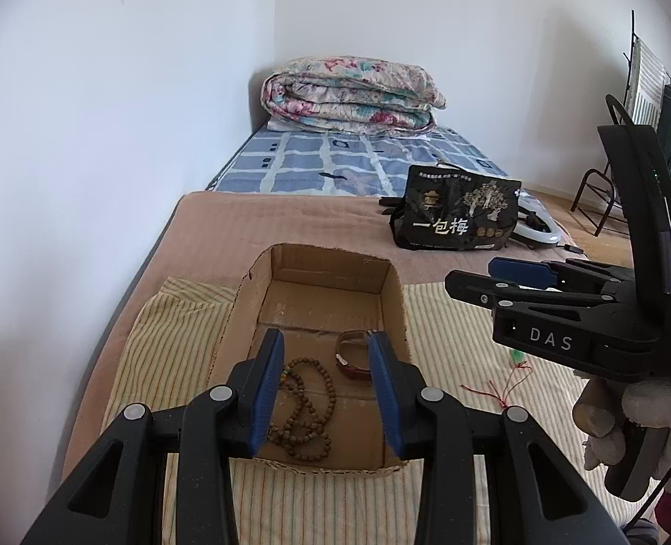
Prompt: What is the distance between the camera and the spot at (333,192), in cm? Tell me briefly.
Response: The depth of the spot at (333,192) is 65.6cm.

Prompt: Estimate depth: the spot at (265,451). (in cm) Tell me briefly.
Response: The depth of the spot at (265,451) is 23.0cm.

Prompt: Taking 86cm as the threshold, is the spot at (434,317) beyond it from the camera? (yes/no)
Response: no

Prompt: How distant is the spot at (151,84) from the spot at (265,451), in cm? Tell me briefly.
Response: The spot at (265,451) and the spot at (151,84) sit about 55.3cm from each other.

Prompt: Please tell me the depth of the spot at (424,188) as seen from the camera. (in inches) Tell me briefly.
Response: Seen from the camera, the spot at (424,188) lies at a depth of 17.5in.

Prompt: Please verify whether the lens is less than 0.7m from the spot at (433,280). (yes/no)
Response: yes

